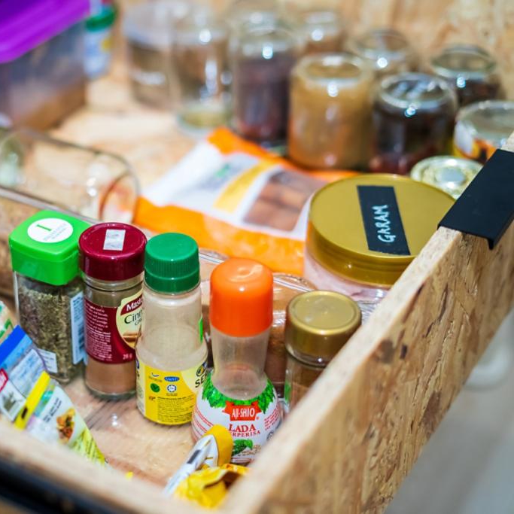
From where the picture was taken, point (x=364, y=281) is about 799 mm away.
The estimated distance from the ground spice in jar at (x=113, y=306) to point (x=43, y=24) is 352 mm.
From the camera's viewpoint, the closer of the ground spice in jar at (x=113, y=306) and the orange snack packet at (x=235, y=201) is the ground spice in jar.
Checking point (x=43, y=24) against the glass spice jar at (x=170, y=331), the one with less depth is the glass spice jar at (x=170, y=331).
